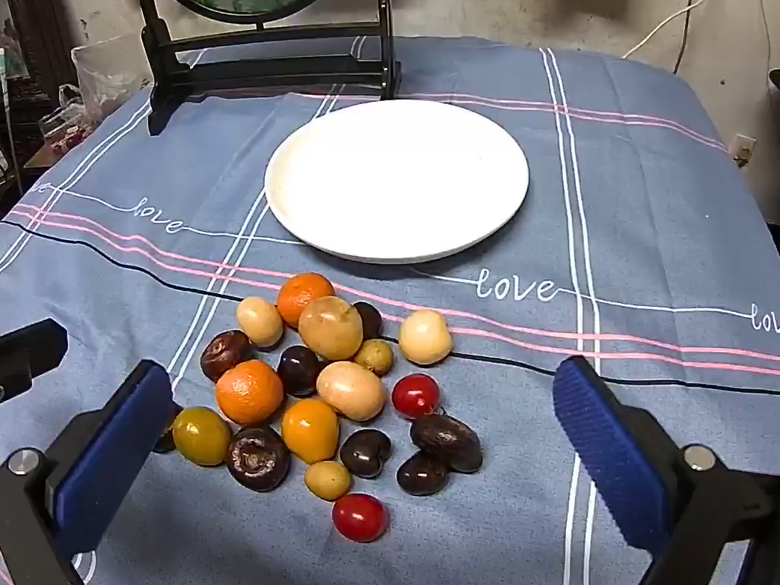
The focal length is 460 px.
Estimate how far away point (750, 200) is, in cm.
39.3
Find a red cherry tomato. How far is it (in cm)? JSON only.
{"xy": [360, 516], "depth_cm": 22.5}
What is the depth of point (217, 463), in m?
0.267
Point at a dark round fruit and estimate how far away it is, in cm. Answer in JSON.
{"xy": [259, 459], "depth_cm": 26.0}
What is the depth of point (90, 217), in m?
0.473
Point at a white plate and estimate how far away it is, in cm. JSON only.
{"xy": [392, 182], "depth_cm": 46.9}
